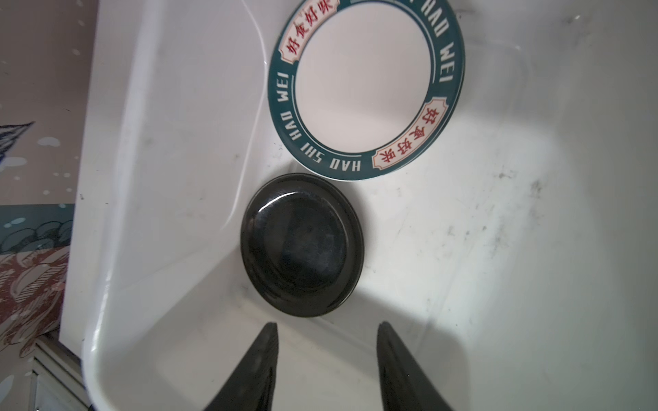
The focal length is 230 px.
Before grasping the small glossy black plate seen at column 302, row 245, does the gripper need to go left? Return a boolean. True
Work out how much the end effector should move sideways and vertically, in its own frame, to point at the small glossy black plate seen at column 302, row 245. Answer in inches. 1.0in to the left / 3.0in down
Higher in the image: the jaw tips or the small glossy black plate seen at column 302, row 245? The small glossy black plate seen at column 302, row 245
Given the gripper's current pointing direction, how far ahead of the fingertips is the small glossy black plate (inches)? 6.2in
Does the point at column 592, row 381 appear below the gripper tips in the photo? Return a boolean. True
